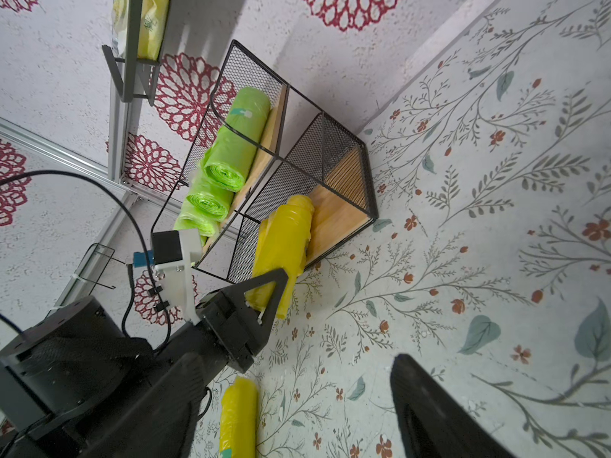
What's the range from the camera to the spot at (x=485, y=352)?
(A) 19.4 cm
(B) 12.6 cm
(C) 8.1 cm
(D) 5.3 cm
A
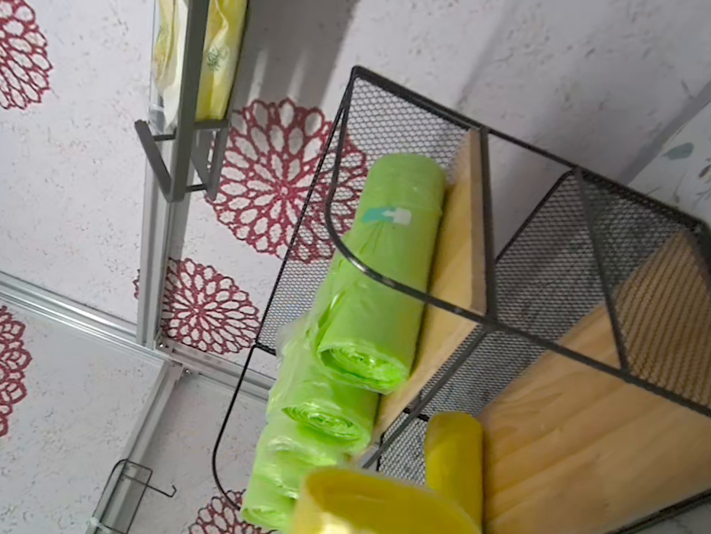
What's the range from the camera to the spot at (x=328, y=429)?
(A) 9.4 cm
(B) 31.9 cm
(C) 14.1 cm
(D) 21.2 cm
B
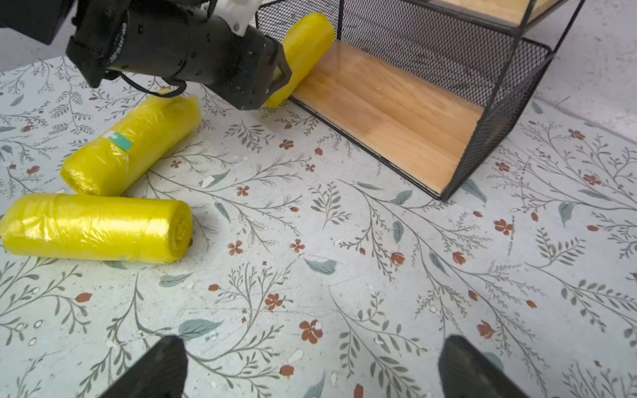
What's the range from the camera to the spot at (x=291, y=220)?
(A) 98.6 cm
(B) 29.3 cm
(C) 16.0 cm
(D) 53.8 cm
B
